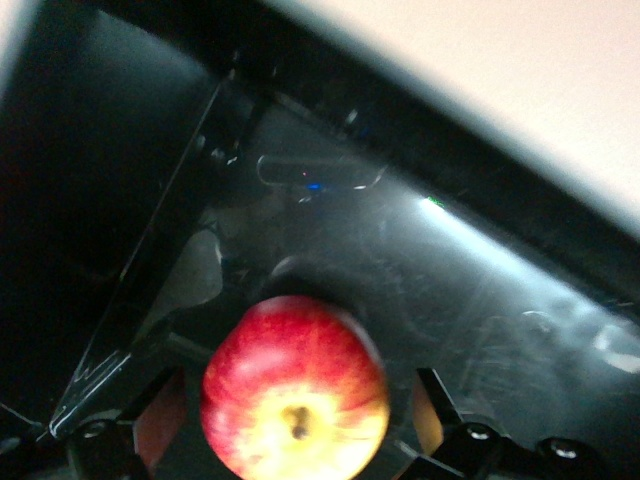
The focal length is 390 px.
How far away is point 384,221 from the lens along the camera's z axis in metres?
0.185

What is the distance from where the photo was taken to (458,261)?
0.187 metres

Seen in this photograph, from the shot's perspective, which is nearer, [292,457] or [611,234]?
[292,457]

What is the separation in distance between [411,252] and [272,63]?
0.106 metres

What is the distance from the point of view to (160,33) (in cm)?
13.5

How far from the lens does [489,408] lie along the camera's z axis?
7.96 inches

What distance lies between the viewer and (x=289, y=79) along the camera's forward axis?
170 millimetres

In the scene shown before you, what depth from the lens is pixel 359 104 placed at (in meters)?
0.172

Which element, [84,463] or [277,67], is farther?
[277,67]

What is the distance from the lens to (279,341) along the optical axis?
5.25 inches

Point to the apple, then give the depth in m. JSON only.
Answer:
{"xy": [295, 400], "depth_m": 0.130}

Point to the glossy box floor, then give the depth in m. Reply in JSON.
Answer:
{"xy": [450, 300], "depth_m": 0.191}

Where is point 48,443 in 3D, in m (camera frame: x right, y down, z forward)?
(-0.078, 0.057, 0.109)

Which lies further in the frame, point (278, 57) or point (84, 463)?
point (278, 57)

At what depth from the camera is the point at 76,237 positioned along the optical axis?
0.149 meters

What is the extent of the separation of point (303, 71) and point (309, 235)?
7.3 centimetres

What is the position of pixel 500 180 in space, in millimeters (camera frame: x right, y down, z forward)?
(79, -28, 172)

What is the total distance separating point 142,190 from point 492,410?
205 mm
